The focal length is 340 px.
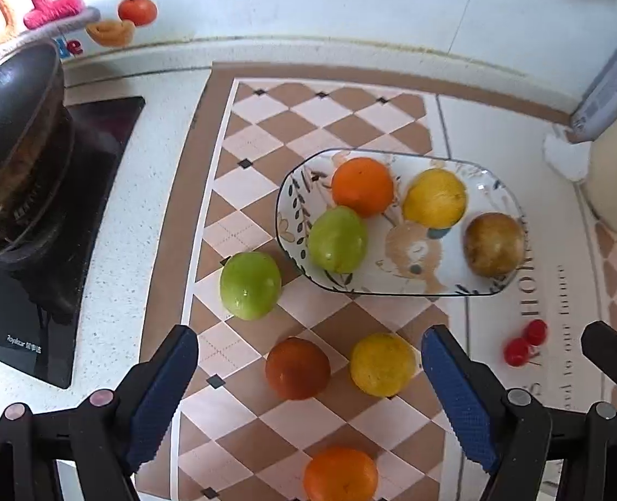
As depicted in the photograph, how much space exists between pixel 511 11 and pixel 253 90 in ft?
1.24

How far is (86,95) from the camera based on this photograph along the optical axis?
42.1 centimetres

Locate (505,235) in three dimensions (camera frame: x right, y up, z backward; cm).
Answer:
(18.8, 1.3, -28.1)

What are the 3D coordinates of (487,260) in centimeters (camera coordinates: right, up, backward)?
(17.0, -1.1, -28.9)

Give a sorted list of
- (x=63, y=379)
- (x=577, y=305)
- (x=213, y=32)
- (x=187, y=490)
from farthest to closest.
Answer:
(x=213, y=32) > (x=577, y=305) > (x=63, y=379) > (x=187, y=490)

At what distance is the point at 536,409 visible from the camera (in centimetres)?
6.7

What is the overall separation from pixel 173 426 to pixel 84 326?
0.483 ft

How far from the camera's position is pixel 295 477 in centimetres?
26.7

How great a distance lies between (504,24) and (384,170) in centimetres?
30.0

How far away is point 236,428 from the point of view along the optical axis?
281mm

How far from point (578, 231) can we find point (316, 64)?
446 millimetres

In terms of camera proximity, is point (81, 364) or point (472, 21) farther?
point (472, 21)

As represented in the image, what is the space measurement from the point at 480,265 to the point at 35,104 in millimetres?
551

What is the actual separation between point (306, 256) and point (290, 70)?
282 millimetres

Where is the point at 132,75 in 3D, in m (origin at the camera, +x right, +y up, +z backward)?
(-0.284, 0.279, -0.435)

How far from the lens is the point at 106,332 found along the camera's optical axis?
30.6 centimetres

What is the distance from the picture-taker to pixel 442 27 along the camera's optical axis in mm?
355

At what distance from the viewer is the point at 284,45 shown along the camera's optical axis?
1.314 ft

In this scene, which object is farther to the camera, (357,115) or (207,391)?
(357,115)

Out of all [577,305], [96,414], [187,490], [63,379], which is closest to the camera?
[96,414]

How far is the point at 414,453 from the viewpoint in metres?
0.28

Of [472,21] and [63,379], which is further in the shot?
[472,21]

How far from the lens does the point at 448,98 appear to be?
42.3 centimetres
